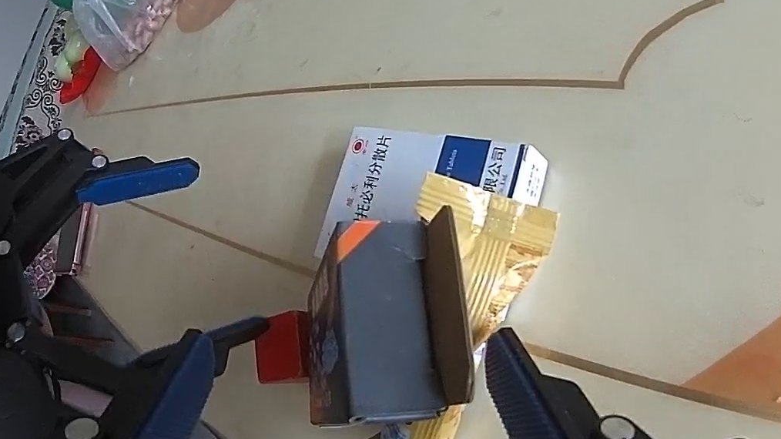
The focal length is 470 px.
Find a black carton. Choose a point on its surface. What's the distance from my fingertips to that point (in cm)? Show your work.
Where the fingertips would meet: at (350, 344), depth ~ 12.9 cm
Black carton: at (389, 314), depth ~ 11.1 cm
Ahead = object depth - fingertip depth = 11.1 - 12.9 = -1.8 cm
Right of the fingertips ~ 0.9 cm
Down from the fingertips ~ -1.3 cm
Straight-line distance = sqrt(ahead**2 + right**2 + down**2) = sqrt((-1.8)**2 + 0.9**2 + (-1.3)**2) = 2.4 cm
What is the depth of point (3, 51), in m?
2.46
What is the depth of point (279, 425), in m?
0.22
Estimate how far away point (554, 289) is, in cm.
15.1
